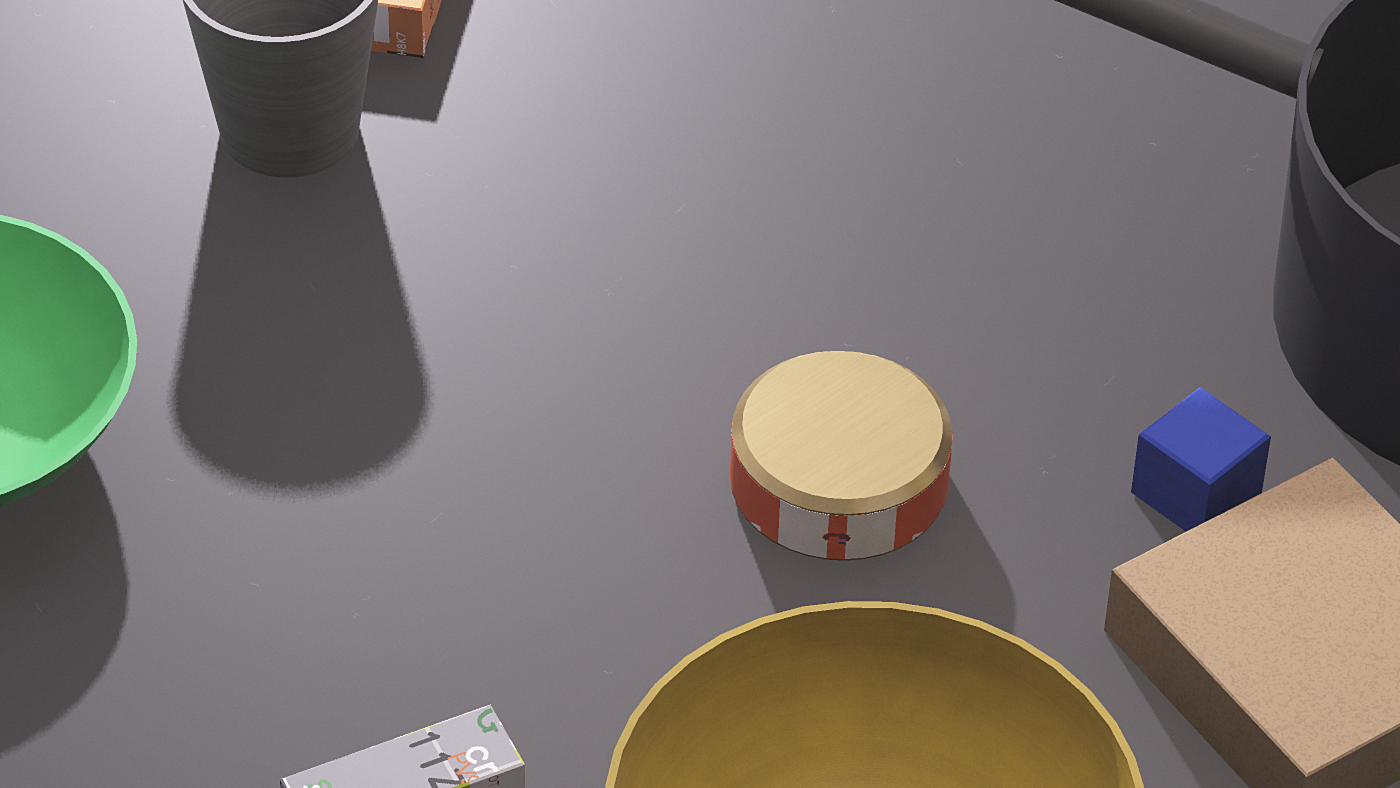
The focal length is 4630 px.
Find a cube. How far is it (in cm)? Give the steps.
Pixel: (1199, 461)
Opposite edges: (1163, 515), (1236, 413)
Size in pixels = sqrt((1236 - 1163)**2 + (515 - 413)**2) = 125 px
Actual size ~ 4.9 cm
Distance = focal length * actual size / size in pixels = 4630 * 4.9 / 125 = 181.5 cm
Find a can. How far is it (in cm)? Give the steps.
Pixel: (840, 455)
Opposite edges: (731, 451), (950, 460)
Size in pixels = sqrt((950 - 731)**2 + (460 - 451)**2) = 219 px
Actual size ~ 8.4 cm
Distance = focal length * actual size / size in pixels = 4630 * 8.4 / 219 = 177.6 cm
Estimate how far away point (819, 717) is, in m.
1.689
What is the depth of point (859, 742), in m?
1.691
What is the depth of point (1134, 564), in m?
1.730
